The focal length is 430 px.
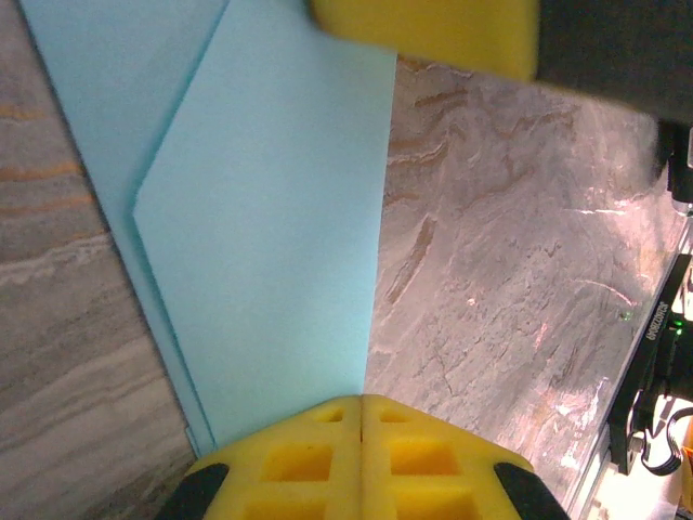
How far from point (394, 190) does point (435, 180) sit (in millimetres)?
16

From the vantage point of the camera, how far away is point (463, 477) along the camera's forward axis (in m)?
0.06

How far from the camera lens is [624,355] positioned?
28.2 cm

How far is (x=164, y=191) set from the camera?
0.199 ft

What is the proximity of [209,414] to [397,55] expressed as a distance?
0.262ft

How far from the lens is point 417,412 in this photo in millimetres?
81

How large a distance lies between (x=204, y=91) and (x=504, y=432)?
0.503ft

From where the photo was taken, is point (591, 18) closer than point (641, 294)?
Yes

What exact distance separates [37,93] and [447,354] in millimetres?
108

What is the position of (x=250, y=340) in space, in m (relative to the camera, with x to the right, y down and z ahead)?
(-0.018, 0.014, 0.074)

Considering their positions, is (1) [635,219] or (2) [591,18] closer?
(2) [591,18]

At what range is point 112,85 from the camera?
54 millimetres

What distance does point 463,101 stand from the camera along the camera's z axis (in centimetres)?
11.0

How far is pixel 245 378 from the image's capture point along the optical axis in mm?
75

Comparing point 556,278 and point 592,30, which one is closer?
point 592,30

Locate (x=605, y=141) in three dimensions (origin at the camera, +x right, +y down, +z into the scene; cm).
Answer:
(11.7, -5.5, 19.4)

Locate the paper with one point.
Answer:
(271, 238)

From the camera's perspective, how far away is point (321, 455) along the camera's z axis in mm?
71
